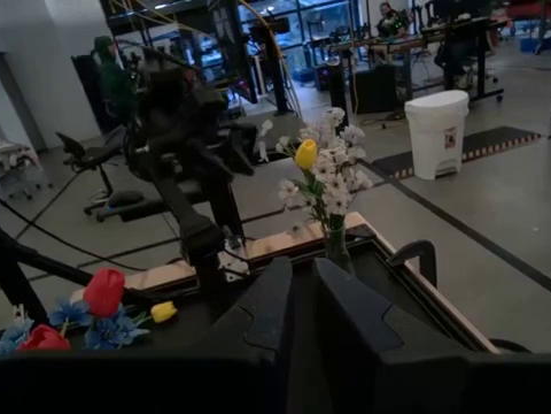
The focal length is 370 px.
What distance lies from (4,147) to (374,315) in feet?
18.888

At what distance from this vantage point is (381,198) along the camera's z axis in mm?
2886

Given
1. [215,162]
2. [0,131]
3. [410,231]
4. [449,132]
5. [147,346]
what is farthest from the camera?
[0,131]

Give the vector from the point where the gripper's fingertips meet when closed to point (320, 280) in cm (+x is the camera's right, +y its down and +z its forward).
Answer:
(0.3, -0.1, -1.7)

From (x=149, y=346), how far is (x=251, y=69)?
36.85 inches

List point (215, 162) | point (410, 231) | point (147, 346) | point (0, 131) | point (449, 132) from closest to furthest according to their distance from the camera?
point (215, 162) → point (147, 346) → point (410, 231) → point (449, 132) → point (0, 131)

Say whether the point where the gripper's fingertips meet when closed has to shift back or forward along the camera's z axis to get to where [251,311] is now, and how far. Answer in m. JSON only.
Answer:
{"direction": "back", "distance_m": 0.038}

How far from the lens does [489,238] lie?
7.086ft

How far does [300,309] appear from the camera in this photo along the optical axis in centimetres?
69.5

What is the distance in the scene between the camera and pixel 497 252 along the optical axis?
6.665 ft

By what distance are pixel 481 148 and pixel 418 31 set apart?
2158mm

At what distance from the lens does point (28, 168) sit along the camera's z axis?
192.05 inches

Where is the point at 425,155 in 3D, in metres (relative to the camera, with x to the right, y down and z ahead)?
(1.180, -0.403, 2.956)

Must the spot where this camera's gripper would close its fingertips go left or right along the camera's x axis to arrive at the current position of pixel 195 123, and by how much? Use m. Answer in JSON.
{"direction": "left", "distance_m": 0.126}

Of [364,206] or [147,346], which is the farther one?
[364,206]

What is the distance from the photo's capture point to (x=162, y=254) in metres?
2.752

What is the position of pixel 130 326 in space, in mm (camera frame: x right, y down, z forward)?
(-148, 121, 375)

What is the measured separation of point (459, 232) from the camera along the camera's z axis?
2.268 metres

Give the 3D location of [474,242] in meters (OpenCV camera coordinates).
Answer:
(1.147, 0.202, 2.157)

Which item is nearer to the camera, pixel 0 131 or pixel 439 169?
pixel 439 169

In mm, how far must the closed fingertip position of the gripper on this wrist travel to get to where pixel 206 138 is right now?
475

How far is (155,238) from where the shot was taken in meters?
3.005

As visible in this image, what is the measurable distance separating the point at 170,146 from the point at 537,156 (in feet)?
10.816

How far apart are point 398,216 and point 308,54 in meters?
3.686

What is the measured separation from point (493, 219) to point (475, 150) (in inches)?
48.22

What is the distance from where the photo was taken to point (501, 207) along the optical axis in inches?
95.33

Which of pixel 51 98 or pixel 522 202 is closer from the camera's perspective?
pixel 522 202
